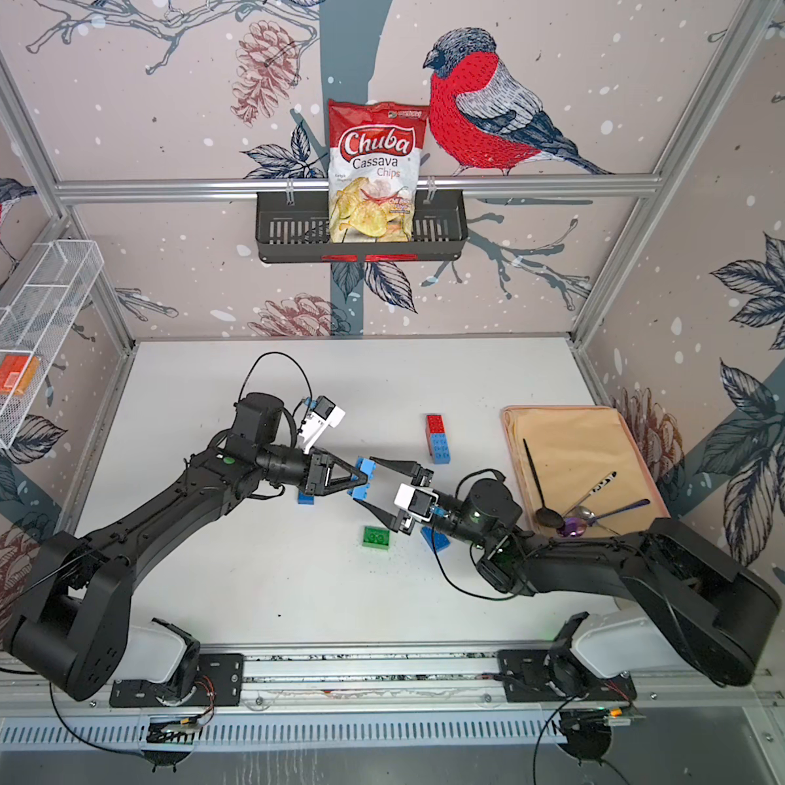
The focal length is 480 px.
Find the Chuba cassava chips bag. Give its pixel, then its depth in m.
(375, 148), 0.863 m
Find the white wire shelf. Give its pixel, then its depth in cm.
(14, 343), 79.9 cm
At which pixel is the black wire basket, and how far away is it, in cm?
(292, 226), 96.3 cm
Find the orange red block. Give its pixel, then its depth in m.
(13, 375), 0.725 m
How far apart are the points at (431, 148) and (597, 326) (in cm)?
64.1
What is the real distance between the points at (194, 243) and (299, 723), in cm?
94.3
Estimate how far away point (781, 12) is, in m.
0.71
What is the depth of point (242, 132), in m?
0.89
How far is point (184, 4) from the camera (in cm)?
74.9
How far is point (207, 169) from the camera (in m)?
0.92
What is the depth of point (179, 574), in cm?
87.3
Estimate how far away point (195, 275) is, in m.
1.14
